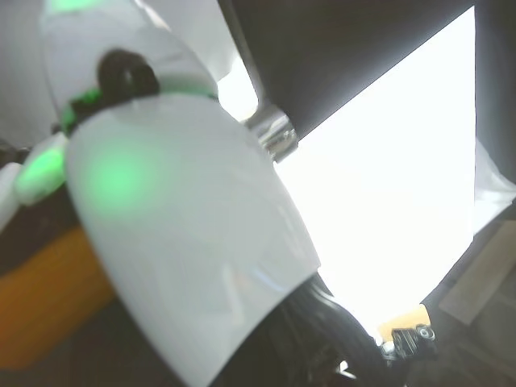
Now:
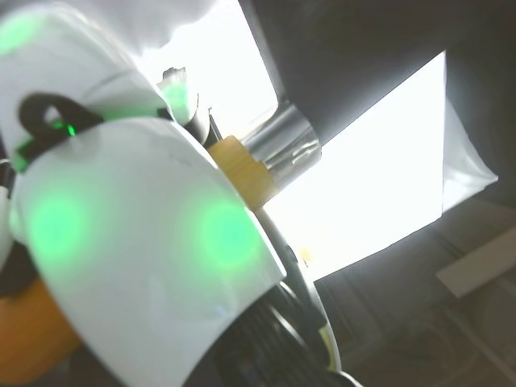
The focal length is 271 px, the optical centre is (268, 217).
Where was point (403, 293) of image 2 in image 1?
hidden
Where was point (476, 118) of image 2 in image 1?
[499, 135]
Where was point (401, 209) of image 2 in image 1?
[444, 240]
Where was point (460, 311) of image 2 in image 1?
[474, 339]
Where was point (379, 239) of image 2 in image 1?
[426, 280]
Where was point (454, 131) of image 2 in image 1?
[478, 150]
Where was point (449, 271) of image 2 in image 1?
[449, 299]
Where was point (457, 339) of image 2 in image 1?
[485, 371]
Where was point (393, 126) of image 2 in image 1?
[437, 153]
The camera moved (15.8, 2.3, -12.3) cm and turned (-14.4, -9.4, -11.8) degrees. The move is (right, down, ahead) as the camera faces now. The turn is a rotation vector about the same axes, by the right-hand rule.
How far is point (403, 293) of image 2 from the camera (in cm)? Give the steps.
Same point in image 1: hidden, so can't triangulate
Depth ≈ 196.0 cm
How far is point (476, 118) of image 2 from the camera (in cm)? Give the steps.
Same point in image 1: (499, 135)
Lens distortion: too large to triangulate
Depth ≈ 51.1 cm
